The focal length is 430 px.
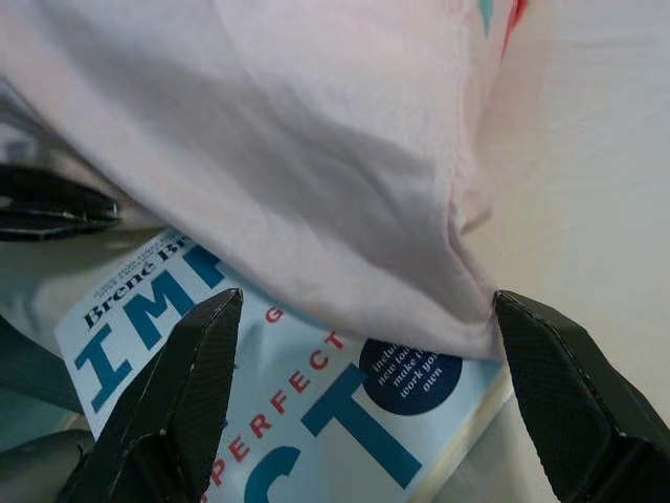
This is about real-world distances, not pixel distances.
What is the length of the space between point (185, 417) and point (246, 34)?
0.364 ft

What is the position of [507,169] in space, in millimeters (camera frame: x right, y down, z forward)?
(80, -35, 192)

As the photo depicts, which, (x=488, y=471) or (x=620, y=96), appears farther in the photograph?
(x=620, y=96)

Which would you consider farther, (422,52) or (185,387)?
(422,52)

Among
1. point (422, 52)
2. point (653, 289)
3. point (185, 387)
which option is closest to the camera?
point (185, 387)

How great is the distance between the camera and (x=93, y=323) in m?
0.225

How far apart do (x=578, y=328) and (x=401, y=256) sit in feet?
0.168

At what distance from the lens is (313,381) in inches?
6.18

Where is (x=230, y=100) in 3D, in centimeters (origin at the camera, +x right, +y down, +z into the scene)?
(-3.3, -4.8, 13.8)

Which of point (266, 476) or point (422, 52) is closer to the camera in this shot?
point (422, 52)

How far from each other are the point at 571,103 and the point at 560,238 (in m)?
0.087

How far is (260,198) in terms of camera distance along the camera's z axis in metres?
0.155

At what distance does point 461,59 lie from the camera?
115 millimetres

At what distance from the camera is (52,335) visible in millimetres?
245

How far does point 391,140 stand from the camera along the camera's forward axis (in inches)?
4.35

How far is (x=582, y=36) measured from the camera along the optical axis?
24.1 centimetres

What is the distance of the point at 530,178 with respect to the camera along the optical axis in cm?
18.6

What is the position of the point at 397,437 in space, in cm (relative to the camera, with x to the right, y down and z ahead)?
(2.1, 6.3, 13.7)

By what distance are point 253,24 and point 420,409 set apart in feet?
0.437

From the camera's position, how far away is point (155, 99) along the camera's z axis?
0.163 metres

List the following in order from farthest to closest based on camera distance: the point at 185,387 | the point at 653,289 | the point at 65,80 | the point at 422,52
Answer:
the point at 65,80 > the point at 653,289 > the point at 422,52 > the point at 185,387

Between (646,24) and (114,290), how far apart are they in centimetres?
33.0

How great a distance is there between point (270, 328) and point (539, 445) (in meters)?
0.113
